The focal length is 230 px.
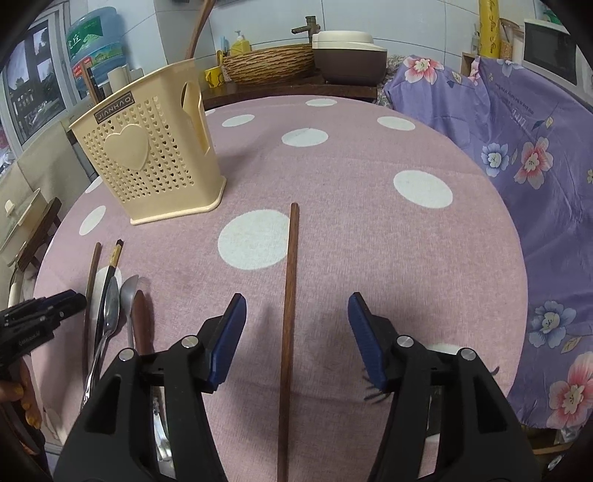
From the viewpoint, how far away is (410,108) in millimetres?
533

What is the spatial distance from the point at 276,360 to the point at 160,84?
0.22m

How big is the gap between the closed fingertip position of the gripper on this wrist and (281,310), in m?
0.03

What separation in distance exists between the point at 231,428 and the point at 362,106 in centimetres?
53.6

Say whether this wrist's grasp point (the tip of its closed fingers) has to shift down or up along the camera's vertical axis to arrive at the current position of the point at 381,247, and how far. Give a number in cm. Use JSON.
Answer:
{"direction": "up", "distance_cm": 3.0}

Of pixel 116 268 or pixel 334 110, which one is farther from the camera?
pixel 334 110

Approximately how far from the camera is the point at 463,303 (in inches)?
5.24

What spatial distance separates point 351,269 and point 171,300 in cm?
14.9

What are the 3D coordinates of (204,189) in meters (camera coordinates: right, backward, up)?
(-0.095, -0.216, 0.051)

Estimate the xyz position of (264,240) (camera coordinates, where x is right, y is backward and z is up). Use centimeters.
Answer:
(-2.8, -19.7, -0.1)

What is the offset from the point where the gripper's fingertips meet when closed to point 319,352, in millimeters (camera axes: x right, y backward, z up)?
(13, -1, -34)

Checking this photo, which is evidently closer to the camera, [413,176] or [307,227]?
[307,227]

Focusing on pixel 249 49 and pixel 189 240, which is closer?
pixel 189 240

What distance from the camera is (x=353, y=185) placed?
0.766ft

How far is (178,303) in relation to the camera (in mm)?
162

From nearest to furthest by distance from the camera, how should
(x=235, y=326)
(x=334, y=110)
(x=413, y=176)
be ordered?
1. (x=235, y=326)
2. (x=413, y=176)
3. (x=334, y=110)

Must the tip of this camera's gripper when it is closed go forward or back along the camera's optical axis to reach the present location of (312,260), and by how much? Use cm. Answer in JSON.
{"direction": "forward", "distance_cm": 4.8}

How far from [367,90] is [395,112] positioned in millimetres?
271

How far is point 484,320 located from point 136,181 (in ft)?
1.13

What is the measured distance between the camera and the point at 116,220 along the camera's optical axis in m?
0.25

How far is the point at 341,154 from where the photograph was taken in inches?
11.03

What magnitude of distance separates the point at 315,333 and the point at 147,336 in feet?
0.42

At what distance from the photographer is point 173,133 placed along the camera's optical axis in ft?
0.53

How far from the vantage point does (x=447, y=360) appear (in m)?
0.07

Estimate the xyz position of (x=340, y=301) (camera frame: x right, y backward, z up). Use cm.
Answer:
(3.0, -15.2, -4.3)

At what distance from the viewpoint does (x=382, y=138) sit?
306mm

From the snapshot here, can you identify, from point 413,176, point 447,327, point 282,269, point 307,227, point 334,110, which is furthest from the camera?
point 334,110
